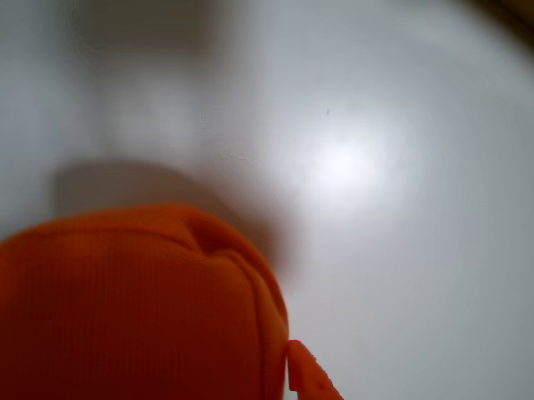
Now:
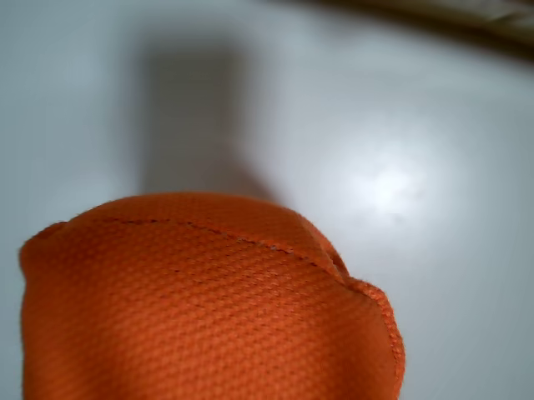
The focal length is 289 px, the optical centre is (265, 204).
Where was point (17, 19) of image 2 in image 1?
out of view
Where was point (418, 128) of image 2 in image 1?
[431, 110]
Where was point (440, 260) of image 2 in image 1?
[406, 248]
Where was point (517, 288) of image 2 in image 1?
[463, 286]
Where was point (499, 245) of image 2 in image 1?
[462, 244]
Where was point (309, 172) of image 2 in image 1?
[304, 130]
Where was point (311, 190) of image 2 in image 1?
[301, 152]
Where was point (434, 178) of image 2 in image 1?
[428, 168]
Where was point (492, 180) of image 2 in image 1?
[479, 182]
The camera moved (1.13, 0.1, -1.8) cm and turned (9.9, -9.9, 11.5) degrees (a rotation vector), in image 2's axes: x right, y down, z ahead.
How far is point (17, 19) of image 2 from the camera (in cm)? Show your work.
Match in image 1: out of view, so can't triangulate
Depth by eye ≈ 12.8 cm
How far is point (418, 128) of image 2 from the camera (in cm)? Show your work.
Match in image 1: (431, 110)
Lens distortion: small
With the camera's turn undone = (431, 110) rotated by (-9.9, 9.9, -11.5) degrees = (474, 117)
Parallax in x = 474 - 418 = 56 px
Pixels from centre = 474 - 265 = 209 px
Depth = (focal length × move right - pixels from centre × move ahead) / parallax = (289 × 1.13 - 209 × (-1.8)) / 56 = (326.57 - (-376.2)) / 56 = 702.77 / 56 = 12.5 cm
